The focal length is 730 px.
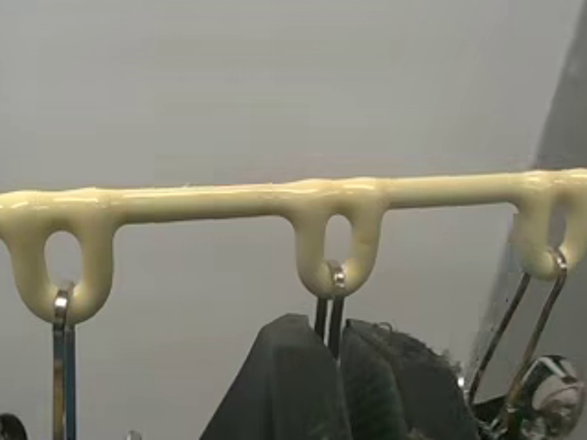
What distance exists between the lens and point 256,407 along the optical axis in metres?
0.07

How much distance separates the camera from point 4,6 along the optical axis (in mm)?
604

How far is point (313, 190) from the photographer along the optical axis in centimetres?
11.9

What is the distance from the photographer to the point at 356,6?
706 mm

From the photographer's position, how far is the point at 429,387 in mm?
78

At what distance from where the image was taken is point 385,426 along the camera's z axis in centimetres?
7.4

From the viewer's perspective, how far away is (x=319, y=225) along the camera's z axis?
11.9cm

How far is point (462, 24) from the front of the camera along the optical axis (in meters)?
0.76

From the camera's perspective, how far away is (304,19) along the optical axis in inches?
27.28
